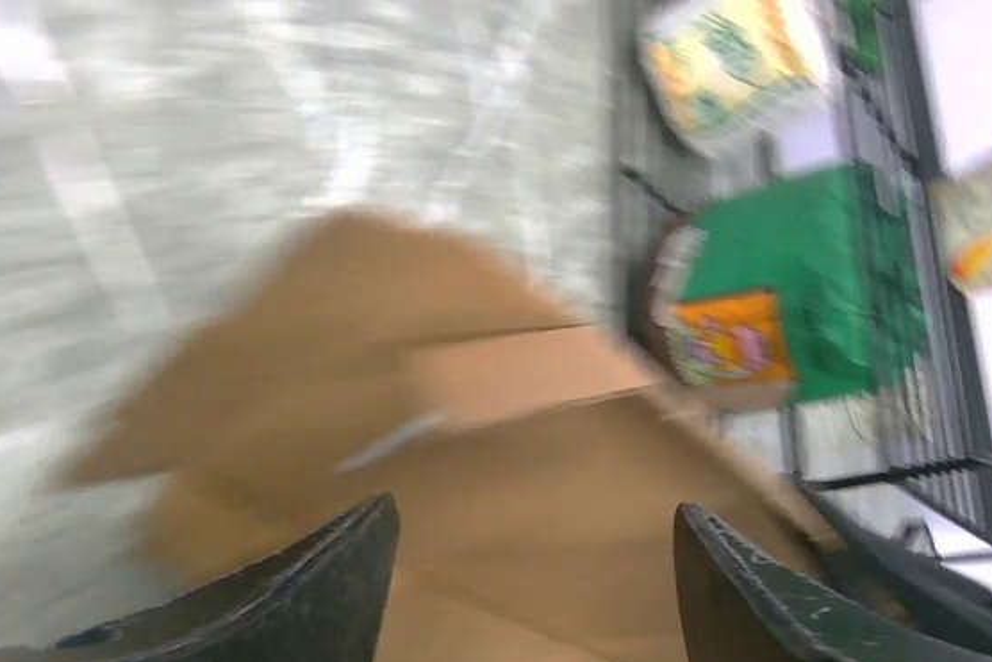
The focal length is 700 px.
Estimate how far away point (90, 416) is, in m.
0.191
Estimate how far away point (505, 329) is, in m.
0.152
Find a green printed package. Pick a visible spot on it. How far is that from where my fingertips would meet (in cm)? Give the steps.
Where the fingertips would meet: pixel (531, 516), depth ~ 14.9 cm
Green printed package: pixel (762, 295), depth ~ 32.8 cm
Forward = object depth - fingertip depth = 32.8 - 14.9 = 17.9 cm
Right of the fingertips ~ 10.1 cm
Down from the fingertips ~ -8.2 cm
Total distance = sqrt(forward**2 + right**2 + down**2) = sqrt(17.9**2 + 10.1**2 + (-8.2)**2) = 22.1 cm
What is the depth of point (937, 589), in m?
0.181
